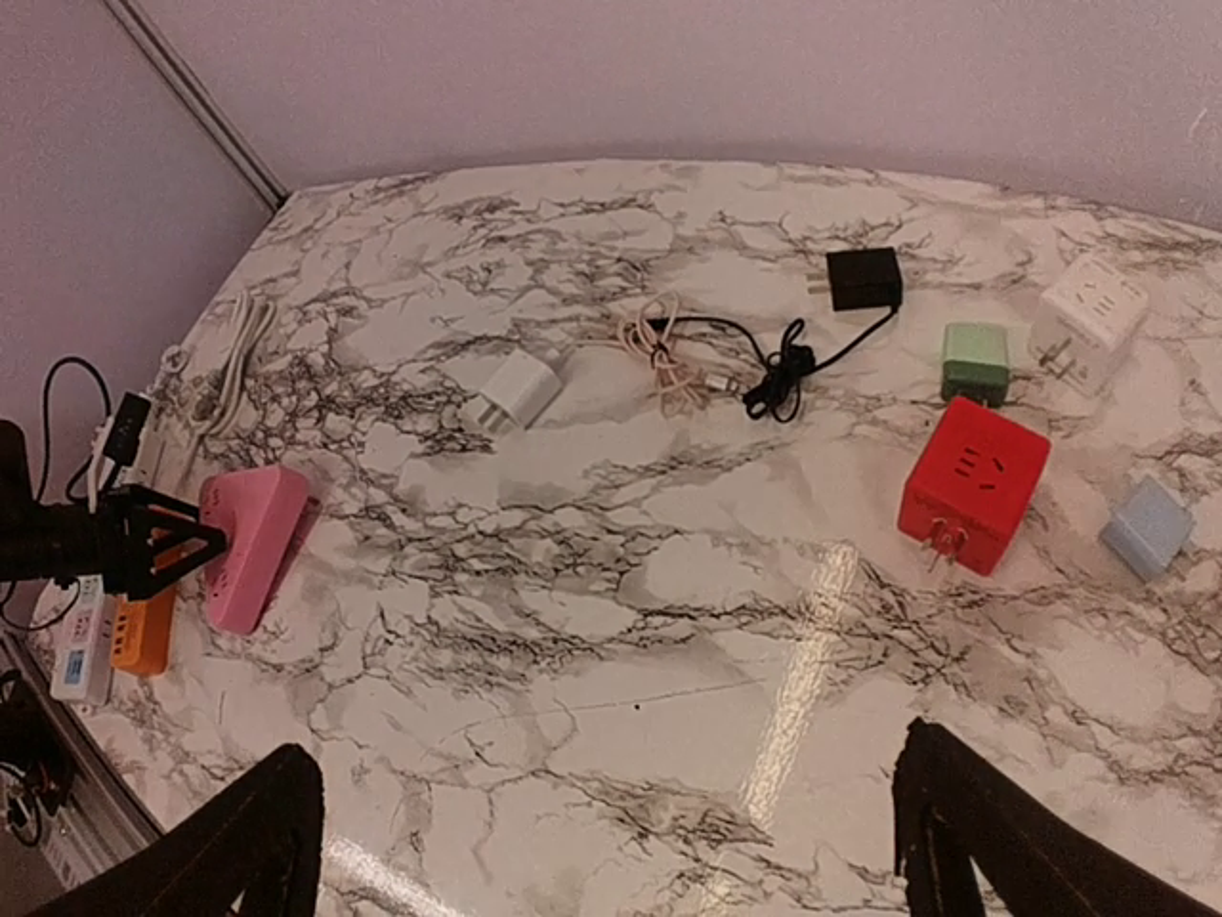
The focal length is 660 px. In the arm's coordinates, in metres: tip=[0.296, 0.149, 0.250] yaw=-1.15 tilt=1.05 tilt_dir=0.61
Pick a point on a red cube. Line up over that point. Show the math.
Red cube: pixel (969, 488)
Going straight down, the gripper lands at: (754, 805)
Error right in the picture ≈ 0.124 m
Error up in the picture ≈ 0.126 m
Picture right, in the arm's axes = (cos(yaw), sin(yaw)) = (cos(-1.15), sin(-1.15)) = (0.408, -0.913)
Picture up, in the arm's axes = (-sin(yaw), cos(yaw)) = (0.913, 0.408)
Move = error right × picture right + error up × picture up = 0.124 × (0.408, -0.913) + 0.126 × (0.913, 0.408) = (0.166, -0.062) m
Goal = tip + move = (0.296, 0.149) + (0.166, -0.062) = (0.462, 0.087) m
Distance to move = √(0.166² + (-0.062)²) = 0.177 m
Lined up before the move (within 0.02 m)? 0.177 ≥ 0.02, so no
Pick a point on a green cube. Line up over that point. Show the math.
Green cube: pixel (974, 354)
Going straight down, the gripper lands at: (754, 805)
Error right in the picture ≈ 0.166 m
Error up in the picture ≈ 0.224 m
Picture right, in the arm's axes = (cos(yaw), sin(yaw)) = (cos(-1.15), sin(-1.15)) = (0.408, -0.913)
Picture up, in the arm's axes = (-sin(yaw), cos(yaw)) = (0.913, 0.408)
Move = error right × picture right + error up × picture up = 0.166 × (0.408, -0.913) + 0.224 × (0.913, 0.408) = (0.272, -0.060) m
Goal = tip + move = (0.296, 0.149) + (0.272, -0.060) = (0.568, 0.089) m
Distance to move = √(0.272² + (-0.060)²) = 0.279 m
Lined up before the move (within 0.02 m)? 0.279 ≥ 0.02, so no
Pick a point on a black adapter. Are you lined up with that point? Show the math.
Black adapter: pixel (863, 277)
Going straight down, the gripper lands at: (754, 805)
Error right in the picture ≈ 0.116 m
Error up in the picture ≈ 0.302 m
Picture right, in the arm's axes = (cos(yaw), sin(yaw)) = (cos(-1.15), sin(-1.15)) = (0.408, -0.913)
Picture up, in the arm's axes = (-sin(yaw), cos(yaw)) = (0.913, 0.408)
Move = error right × picture right + error up × picture up = 0.116 × (0.408, -0.913) + 0.302 × (0.913, 0.408) = (0.323, 0.017) m
Goal = tip + move = (0.296, 0.149) + (0.323, 0.017) = (0.619, 0.166) m
Distance to move = √(0.323² + 0.017²) = 0.323 m
Lined up (within 0.02 m)? 0.323 ≥ 0.02, so no
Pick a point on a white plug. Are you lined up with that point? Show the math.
White plug: pixel (1093, 314)
Going straight down, the gripper lands at: (754, 805)
Error right in the picture ≈ 0.237 m
Error up in the picture ≈ 0.214 m
Picture right, in the arm's axes = (cos(yaw), sin(yaw)) = (cos(-1.15), sin(-1.15)) = (0.408, -0.913)
Picture up, in the arm's axes = (-sin(yaw), cos(yaw)) = (0.913, 0.408)
Move = error right × picture right + error up × picture up = 0.237 × (0.408, -0.913) + 0.214 × (0.913, 0.408) = (0.292, -0.129) m
Goal = tip + move = (0.296, 0.149) + (0.292, -0.129) = (0.588, 0.020) m
Distance to move = √(0.292² + (-0.129)²) = 0.319 m
Lined up (within 0.02 m)? 0.319 ≥ 0.02, so no
